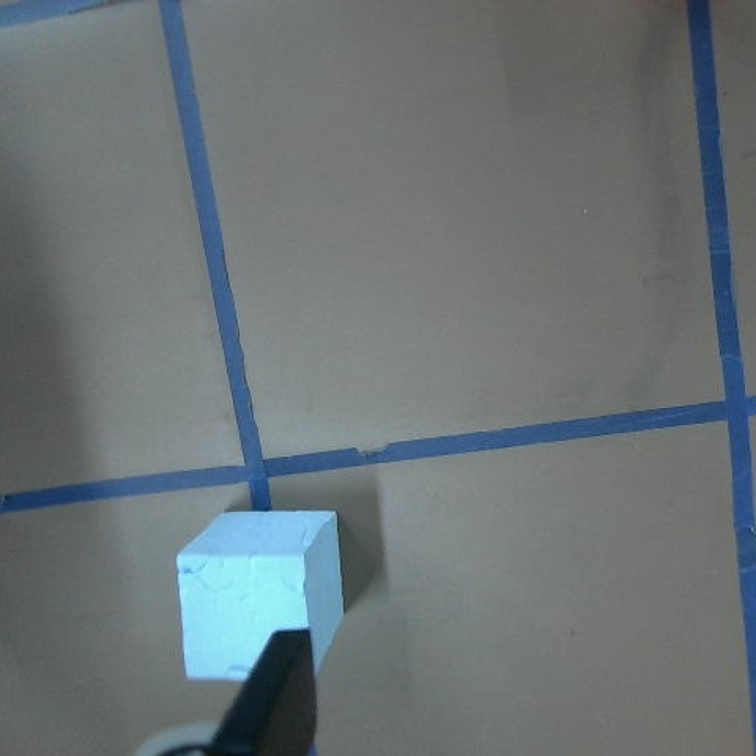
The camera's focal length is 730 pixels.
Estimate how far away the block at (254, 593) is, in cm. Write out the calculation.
Real span ≈ 7.7 cm
Endpoints: (179, 600), (341, 587)
Span in the image = √((341 − 179)² + (600 − 587)²) = 163 px
Depth = focal length × real span ÷ span in the image = 730 × 7.7 ÷ 163 = 34.5 cm
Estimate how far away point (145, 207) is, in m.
0.36
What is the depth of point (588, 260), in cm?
35.1
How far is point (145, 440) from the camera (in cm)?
37.9
